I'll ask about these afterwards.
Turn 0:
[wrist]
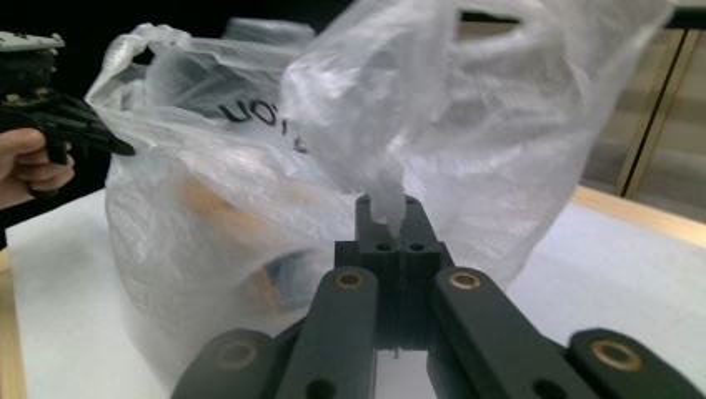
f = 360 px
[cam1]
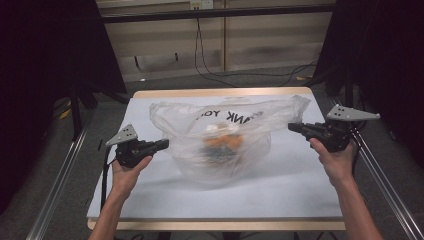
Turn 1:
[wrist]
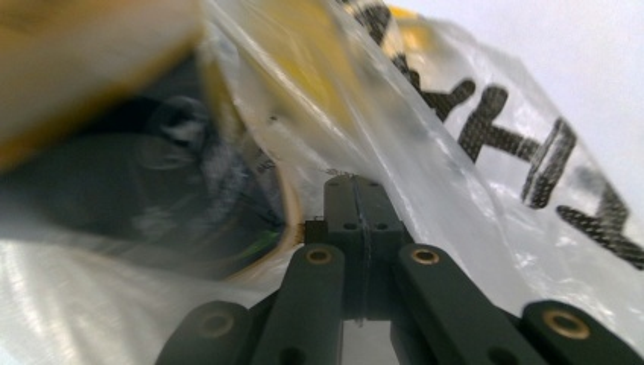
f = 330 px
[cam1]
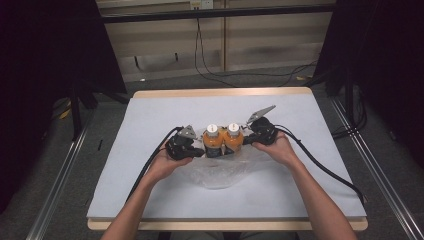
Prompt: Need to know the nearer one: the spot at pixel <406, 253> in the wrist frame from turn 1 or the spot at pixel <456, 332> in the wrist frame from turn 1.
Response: the spot at pixel <456, 332> in the wrist frame from turn 1

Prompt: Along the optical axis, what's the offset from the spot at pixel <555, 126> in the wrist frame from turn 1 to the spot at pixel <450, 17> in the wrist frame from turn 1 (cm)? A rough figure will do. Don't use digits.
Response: three centimetres

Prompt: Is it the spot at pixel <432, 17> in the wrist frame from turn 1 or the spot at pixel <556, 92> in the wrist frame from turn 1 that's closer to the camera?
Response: the spot at pixel <556, 92> in the wrist frame from turn 1

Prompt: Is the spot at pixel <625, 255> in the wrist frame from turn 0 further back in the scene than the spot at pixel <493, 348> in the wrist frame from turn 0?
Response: yes

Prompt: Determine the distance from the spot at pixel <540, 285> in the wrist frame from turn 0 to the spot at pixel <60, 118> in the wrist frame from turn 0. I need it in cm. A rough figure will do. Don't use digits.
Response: forty-eight centimetres

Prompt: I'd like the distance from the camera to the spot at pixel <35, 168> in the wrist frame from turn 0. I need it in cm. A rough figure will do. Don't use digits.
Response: thirty-seven centimetres

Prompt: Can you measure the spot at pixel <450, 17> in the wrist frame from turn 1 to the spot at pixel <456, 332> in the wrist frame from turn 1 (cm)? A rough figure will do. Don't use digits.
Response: nineteen centimetres

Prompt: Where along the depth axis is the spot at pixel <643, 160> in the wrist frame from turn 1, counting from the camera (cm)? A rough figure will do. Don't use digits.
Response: fourteen centimetres

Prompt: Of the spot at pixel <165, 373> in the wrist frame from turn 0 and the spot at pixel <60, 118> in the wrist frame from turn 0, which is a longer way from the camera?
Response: the spot at pixel <60, 118> in the wrist frame from turn 0

